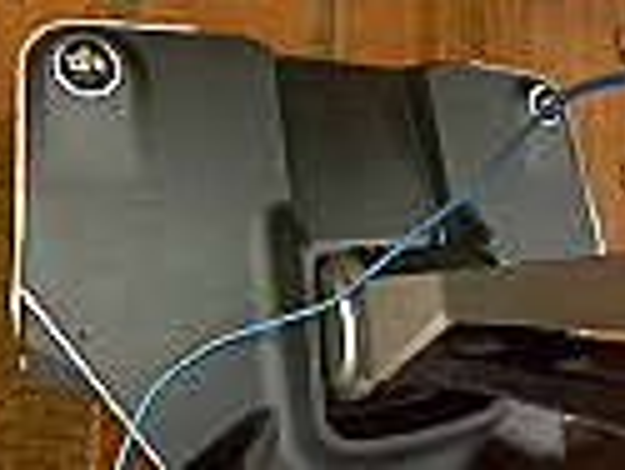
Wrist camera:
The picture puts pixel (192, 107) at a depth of 439 millimetres.
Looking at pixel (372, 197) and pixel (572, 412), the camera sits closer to pixel (572, 412).
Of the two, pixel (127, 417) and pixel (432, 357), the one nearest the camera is pixel (432, 357).
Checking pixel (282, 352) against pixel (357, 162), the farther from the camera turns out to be pixel (357, 162).
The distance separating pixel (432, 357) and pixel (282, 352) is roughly 142 millimetres.
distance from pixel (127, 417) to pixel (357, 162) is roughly 337 millimetres
